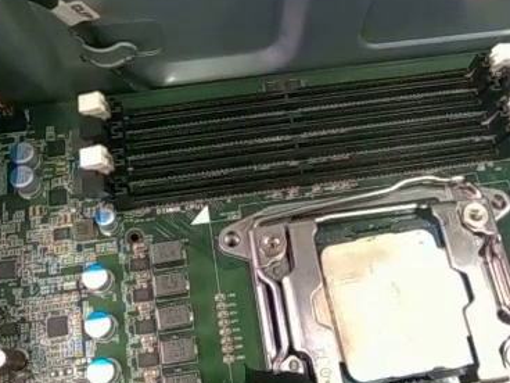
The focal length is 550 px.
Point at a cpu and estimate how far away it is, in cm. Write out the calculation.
Position in the image: (399, 297)
Opposite edges: (385, 233), (411, 373)
Apparent size = √((411 - 385)² + (373 - 233)²) = 142 px
True size ≈ 4.4 cm
Depth = focal length · true size / apparent size = 550 · 4.4 / 142 = 17.0 cm
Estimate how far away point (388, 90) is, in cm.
20.6
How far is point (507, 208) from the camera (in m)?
0.193
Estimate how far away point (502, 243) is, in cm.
18.9
